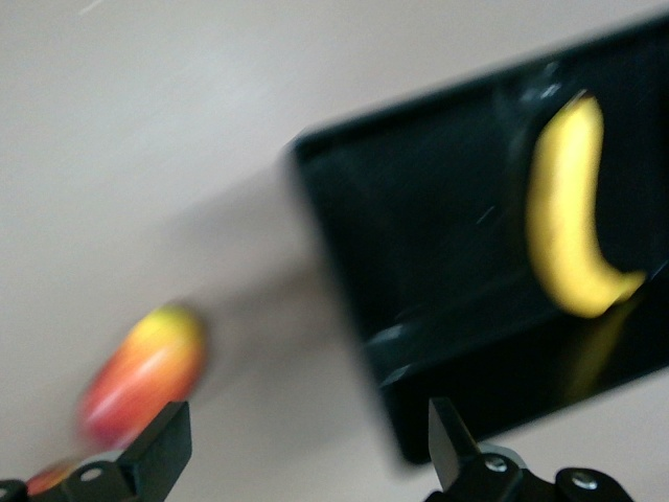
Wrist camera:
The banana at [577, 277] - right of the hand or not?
Yes.
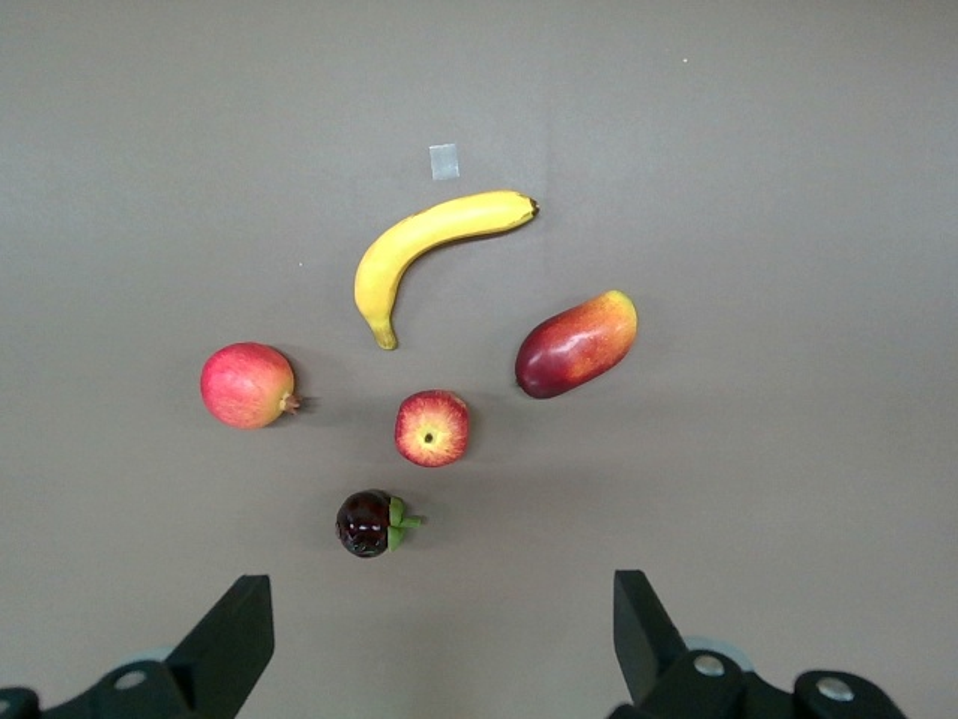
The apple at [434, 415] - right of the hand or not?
No.
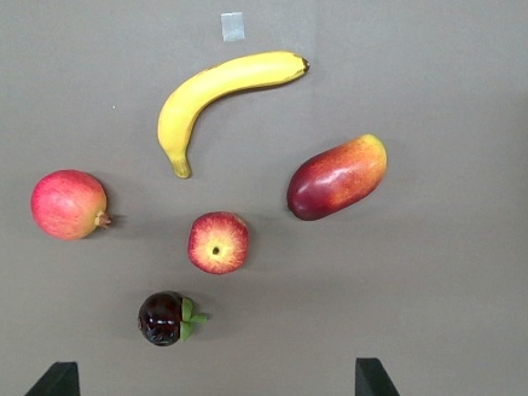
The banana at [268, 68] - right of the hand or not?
Yes.
